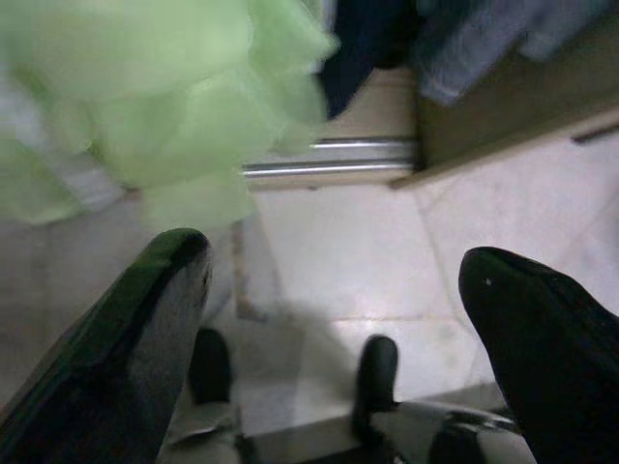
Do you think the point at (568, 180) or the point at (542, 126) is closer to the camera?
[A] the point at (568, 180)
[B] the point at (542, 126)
[B] the point at (542, 126)

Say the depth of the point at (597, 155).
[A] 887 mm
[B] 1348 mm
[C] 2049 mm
[A] 887 mm

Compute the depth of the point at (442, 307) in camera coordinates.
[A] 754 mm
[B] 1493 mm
[A] 754 mm

